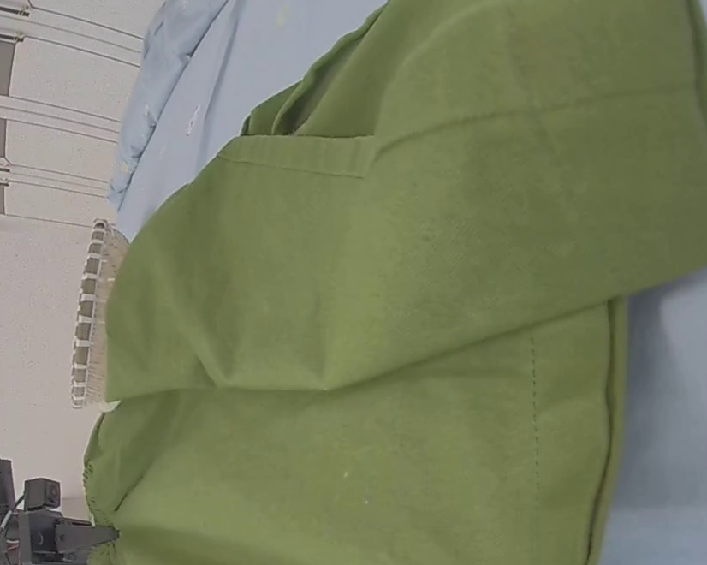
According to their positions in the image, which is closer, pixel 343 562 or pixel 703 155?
pixel 703 155

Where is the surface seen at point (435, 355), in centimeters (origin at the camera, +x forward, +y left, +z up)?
(11.9, -2.2, -1.9)

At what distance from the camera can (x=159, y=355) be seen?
10.44 inches

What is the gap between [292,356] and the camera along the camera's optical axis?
7.11 inches

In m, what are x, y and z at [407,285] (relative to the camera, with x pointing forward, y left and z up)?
(0.118, -0.014, -0.001)

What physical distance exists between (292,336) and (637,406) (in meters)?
0.135

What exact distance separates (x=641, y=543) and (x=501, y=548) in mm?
36

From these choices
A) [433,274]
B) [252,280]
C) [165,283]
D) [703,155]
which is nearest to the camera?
[703,155]

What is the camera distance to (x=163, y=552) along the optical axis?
25.8cm

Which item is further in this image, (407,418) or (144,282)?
(144,282)

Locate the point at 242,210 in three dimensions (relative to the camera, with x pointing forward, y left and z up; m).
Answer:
(0.238, 0.056, 0.037)

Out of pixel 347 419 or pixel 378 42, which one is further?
pixel 378 42

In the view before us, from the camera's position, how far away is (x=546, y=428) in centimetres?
9.0

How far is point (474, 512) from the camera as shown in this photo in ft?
0.330

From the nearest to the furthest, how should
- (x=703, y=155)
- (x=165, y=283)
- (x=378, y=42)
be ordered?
(x=703, y=155)
(x=378, y=42)
(x=165, y=283)

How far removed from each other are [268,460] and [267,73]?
0.298m

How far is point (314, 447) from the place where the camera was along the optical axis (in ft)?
0.535

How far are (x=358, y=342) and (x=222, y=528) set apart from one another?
145mm

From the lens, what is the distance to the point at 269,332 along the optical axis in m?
0.198

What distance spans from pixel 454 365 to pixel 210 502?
0.570 ft

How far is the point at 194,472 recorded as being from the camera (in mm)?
242

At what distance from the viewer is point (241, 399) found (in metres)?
0.219

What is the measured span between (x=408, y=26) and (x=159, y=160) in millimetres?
697
